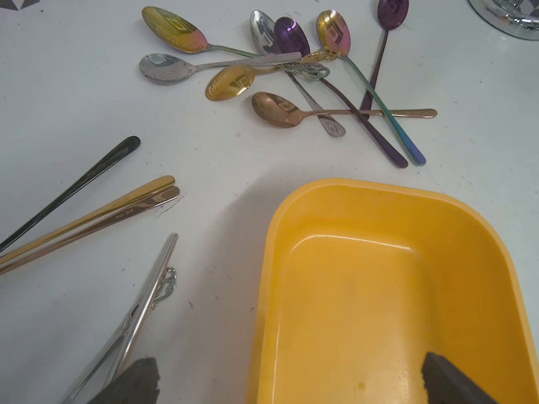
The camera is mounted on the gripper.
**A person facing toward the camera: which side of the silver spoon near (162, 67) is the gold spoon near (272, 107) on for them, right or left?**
left

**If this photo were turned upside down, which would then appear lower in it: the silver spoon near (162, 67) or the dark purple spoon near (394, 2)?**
the dark purple spoon

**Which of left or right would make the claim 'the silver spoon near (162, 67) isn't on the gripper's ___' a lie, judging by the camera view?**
left

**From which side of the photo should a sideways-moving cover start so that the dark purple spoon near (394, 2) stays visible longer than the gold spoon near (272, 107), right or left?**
left

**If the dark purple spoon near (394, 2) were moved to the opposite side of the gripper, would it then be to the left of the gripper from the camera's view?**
yes

